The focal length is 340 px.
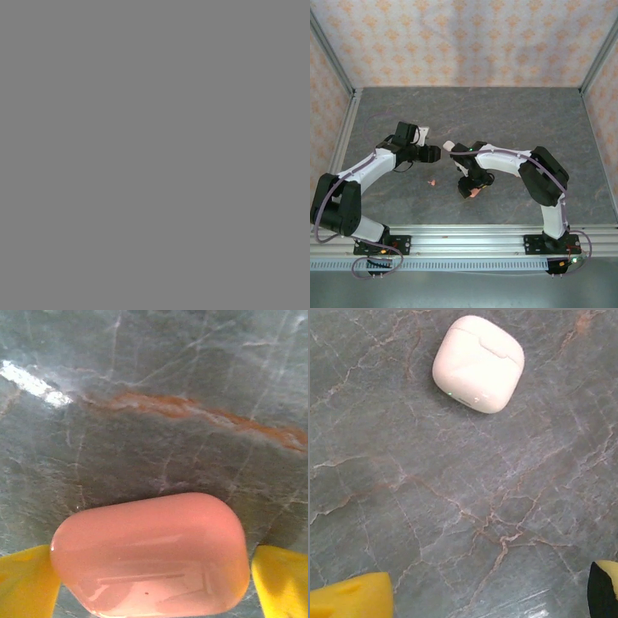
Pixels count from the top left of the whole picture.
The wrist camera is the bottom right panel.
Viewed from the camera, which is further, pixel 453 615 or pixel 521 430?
pixel 521 430

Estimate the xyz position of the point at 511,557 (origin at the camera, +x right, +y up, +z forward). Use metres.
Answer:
(0.027, -0.052, 0.187)

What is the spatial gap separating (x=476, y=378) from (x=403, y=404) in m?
0.040

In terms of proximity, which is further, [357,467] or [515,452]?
[515,452]

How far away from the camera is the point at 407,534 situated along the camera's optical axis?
0.556ft

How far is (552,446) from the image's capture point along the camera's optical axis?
20.1 cm

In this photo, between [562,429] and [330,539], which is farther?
[562,429]

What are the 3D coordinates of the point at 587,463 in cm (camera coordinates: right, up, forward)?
(7.8, 0.0, 20.9)

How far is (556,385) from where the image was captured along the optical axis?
206 millimetres

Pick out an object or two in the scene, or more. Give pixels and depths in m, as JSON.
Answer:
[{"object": "white case", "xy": [478, 363], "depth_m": 0.167}]

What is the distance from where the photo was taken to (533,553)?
0.628 feet

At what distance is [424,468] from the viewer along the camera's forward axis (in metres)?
0.175

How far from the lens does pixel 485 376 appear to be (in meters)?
0.169

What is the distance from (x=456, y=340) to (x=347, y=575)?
124 millimetres

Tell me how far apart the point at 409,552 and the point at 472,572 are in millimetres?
36

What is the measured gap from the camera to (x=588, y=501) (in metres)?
0.207

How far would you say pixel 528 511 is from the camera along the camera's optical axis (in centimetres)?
19.3

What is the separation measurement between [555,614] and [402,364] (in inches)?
6.47
